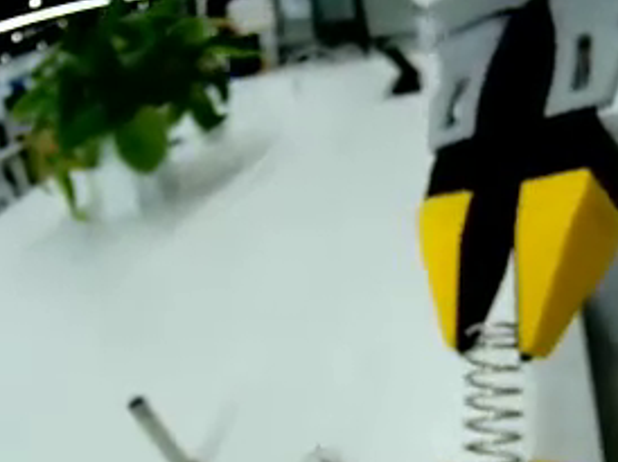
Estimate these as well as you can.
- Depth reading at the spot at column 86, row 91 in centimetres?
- 55.3 cm.
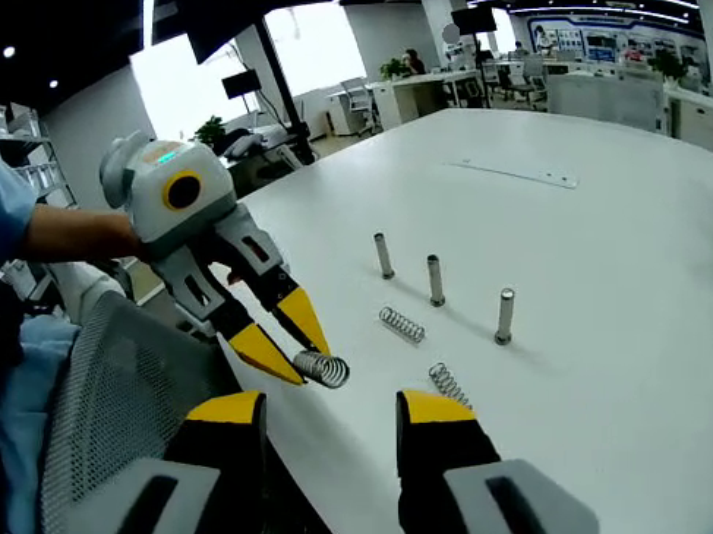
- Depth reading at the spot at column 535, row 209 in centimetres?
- 41.5 cm.
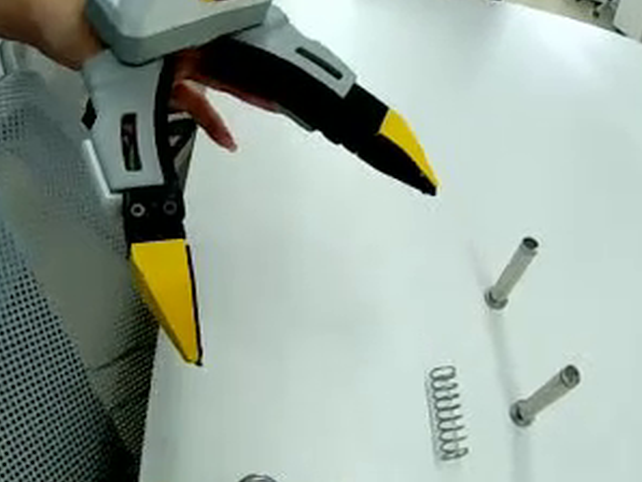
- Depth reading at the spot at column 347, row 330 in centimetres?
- 27.0 cm.
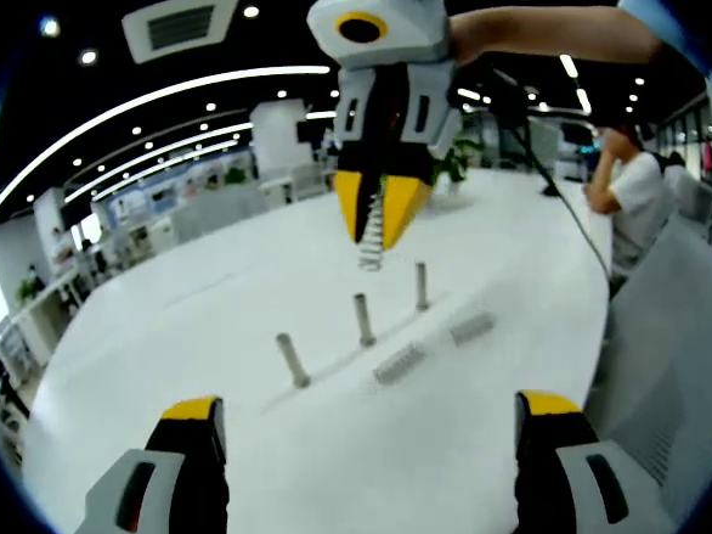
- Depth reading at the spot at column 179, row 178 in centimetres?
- 462.1 cm.
